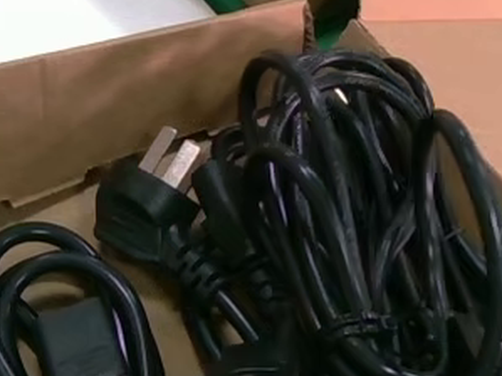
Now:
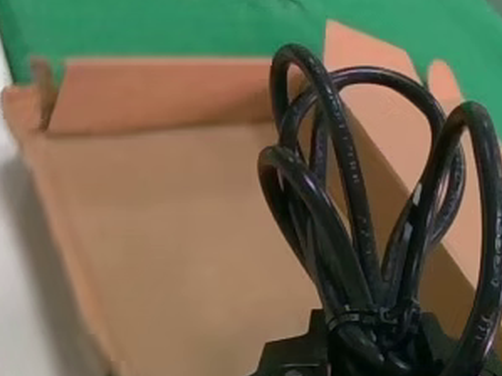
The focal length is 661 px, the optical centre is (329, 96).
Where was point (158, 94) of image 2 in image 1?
out of view
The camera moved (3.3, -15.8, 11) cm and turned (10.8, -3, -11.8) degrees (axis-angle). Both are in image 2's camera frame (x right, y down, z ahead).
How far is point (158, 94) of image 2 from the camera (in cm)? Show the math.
Match in image 1: out of view, so can't triangulate
Estimated depth ≈ 38.8 cm
